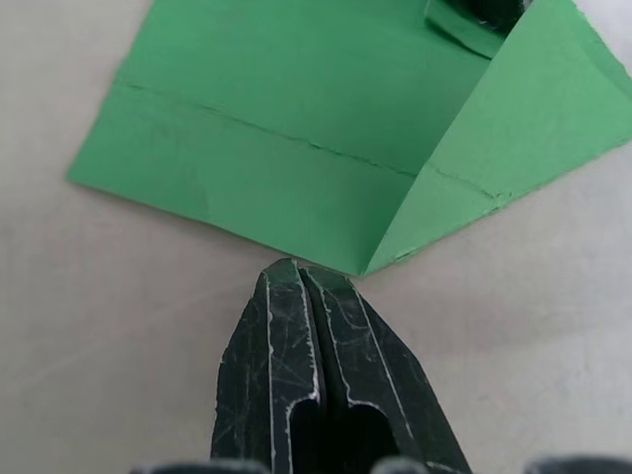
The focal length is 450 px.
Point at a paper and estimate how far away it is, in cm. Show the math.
Position in the image: (285, 95)
Edge pixels: (122, 65), (595, 155)
Apparent size = sqrt((595 - 122)^2 + (155 - 65)^2) = 481 px
True size: about 13.9 cm
Depth = focal length * true size / apparent size = 450 * 13.9 / 481 = 13.0 cm
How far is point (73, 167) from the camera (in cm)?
12.1
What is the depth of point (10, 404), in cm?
10.2
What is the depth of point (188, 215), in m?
0.116
